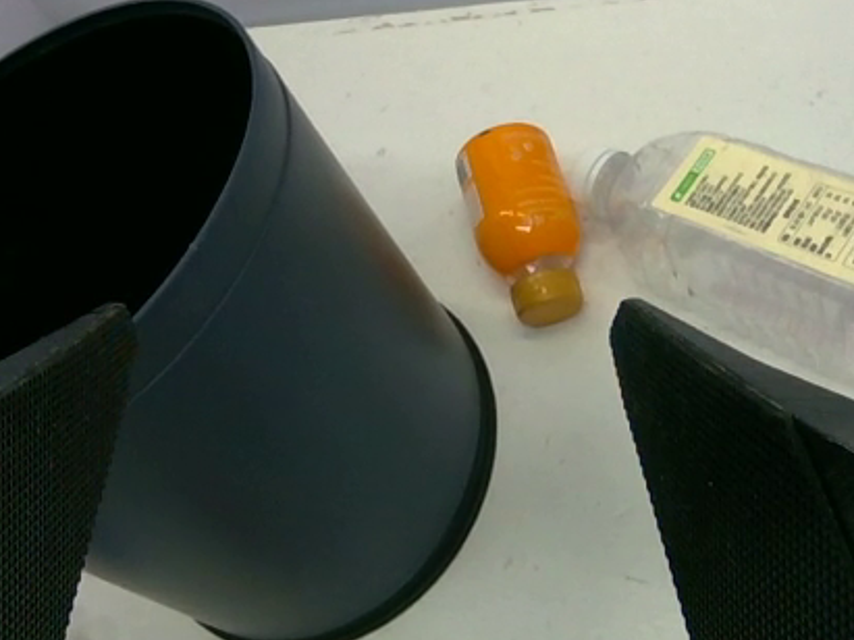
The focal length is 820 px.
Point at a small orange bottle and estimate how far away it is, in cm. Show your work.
Position in the image: (518, 198)
Edges: (493, 127), (557, 320)
Size in pixels = sqrt((557 - 493)**2 + (320 - 127)**2) = 203 px
Real size ~ 12.3 cm
Depth = focal length * real size / size in pixels = 820 * 12.3 / 203 = 49.7 cm
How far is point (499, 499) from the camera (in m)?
0.435
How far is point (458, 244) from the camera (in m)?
0.547
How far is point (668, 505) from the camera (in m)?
0.123
